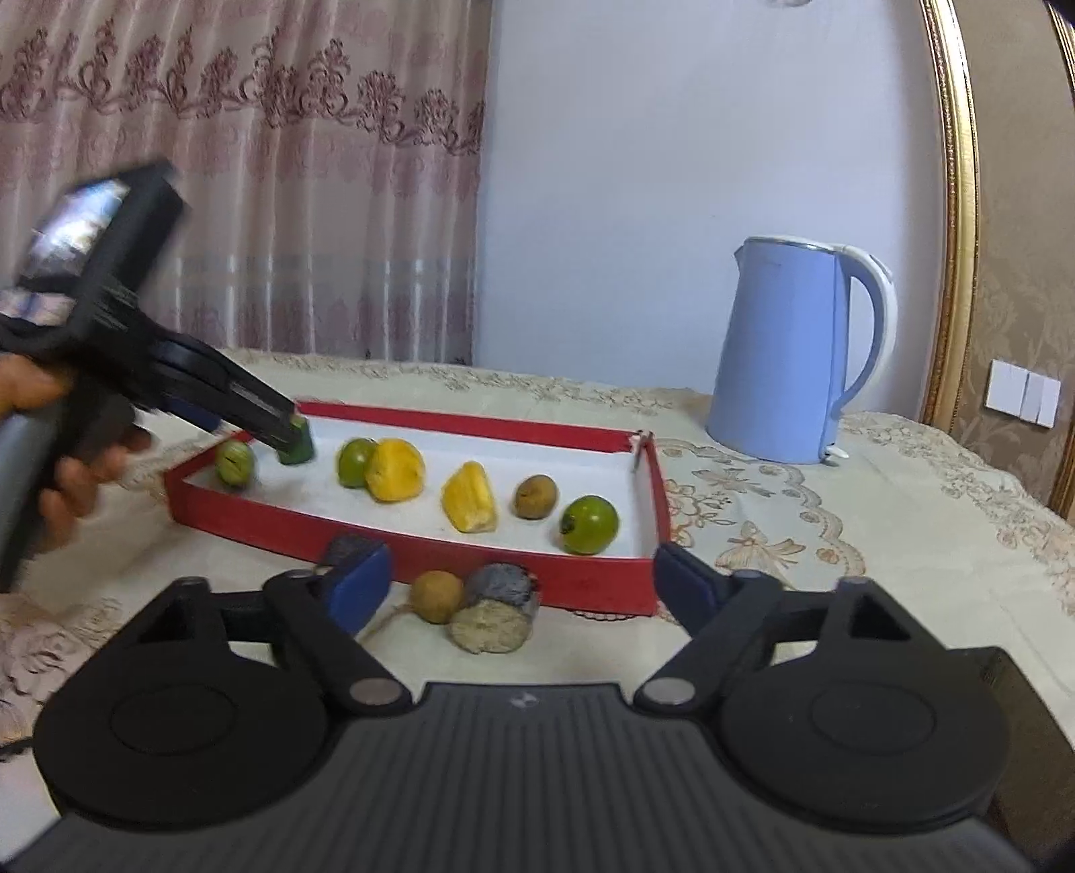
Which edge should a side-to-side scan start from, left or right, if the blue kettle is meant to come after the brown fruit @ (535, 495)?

left

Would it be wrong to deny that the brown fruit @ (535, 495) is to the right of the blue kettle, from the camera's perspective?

no

